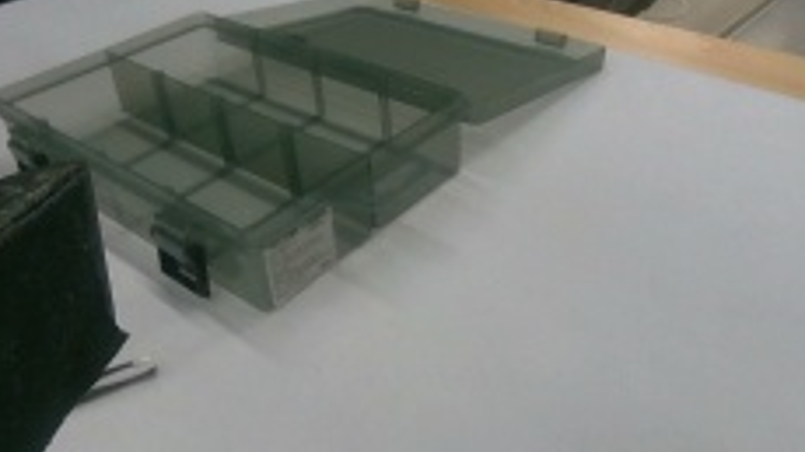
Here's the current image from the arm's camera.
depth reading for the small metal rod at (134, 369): 27cm
